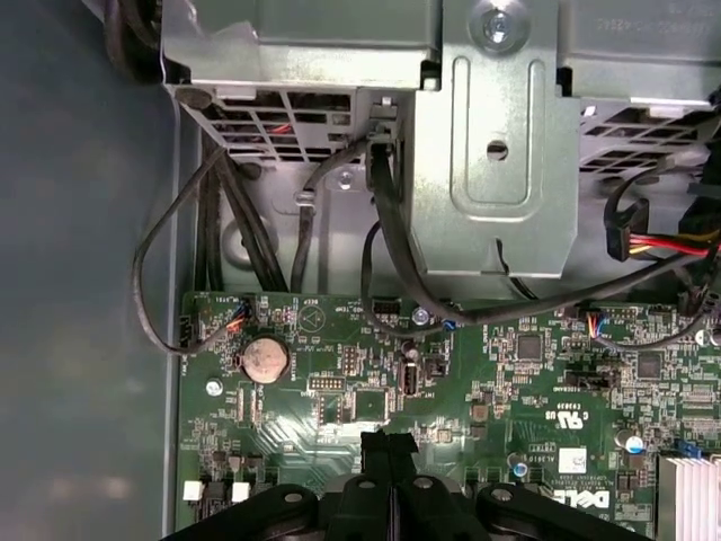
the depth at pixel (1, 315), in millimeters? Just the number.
103
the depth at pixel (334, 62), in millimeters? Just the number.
128
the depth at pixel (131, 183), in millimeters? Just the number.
161
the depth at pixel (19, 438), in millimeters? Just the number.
110
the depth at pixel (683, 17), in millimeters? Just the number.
129
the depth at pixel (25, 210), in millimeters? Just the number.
109
